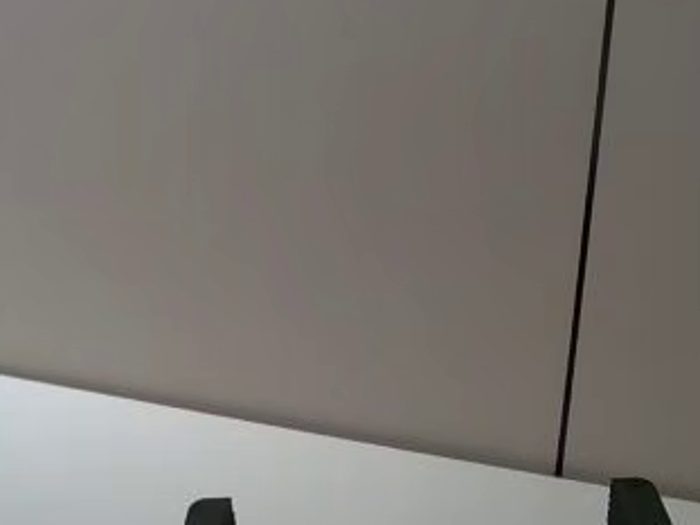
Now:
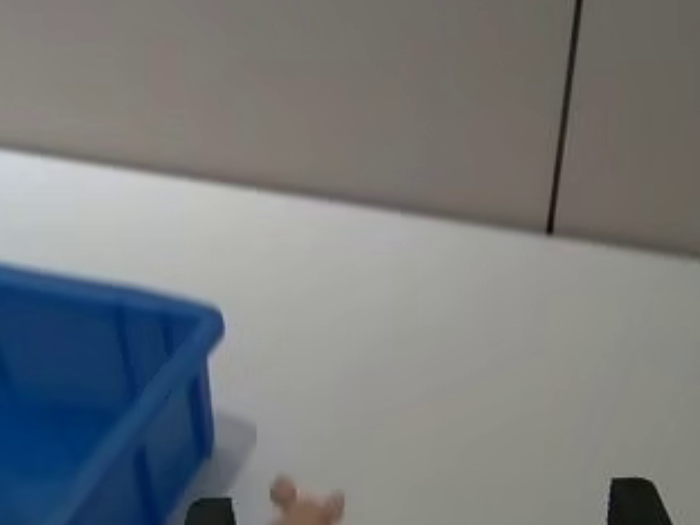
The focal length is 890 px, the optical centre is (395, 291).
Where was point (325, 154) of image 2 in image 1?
[324, 388]
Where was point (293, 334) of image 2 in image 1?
out of view
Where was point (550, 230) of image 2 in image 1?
[559, 473]
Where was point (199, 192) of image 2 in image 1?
[193, 426]
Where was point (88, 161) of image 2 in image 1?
[81, 387]
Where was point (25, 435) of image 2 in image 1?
out of view
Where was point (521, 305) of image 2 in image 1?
out of view
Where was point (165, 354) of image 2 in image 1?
out of view
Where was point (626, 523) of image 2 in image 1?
on the gripper
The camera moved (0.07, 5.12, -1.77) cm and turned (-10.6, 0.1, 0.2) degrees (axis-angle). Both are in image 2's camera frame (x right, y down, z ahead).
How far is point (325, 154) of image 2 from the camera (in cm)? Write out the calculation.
Match in image 1: (324, 388)
Lens distortion: small
With the camera's turn undone = (324, 388) rotated by (10.6, -0.1, -0.2) degrees = (323, 223)
Disparity in y = 223 - 154 = 69 px
Pixels from centre = 223 - 291 = -68 px
Depth = (focal length * move down - pixels from centre * move ahead) / disparity = (890 * 5.12 - (-68) * (-1.77)) / 69 = (4556.8 - 120.36) / 69 = 4436.44 / 69 = 64.3 cm
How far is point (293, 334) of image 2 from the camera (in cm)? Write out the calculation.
Match in image 1: out of view, so can't triangulate
Depth: about 50.6 cm
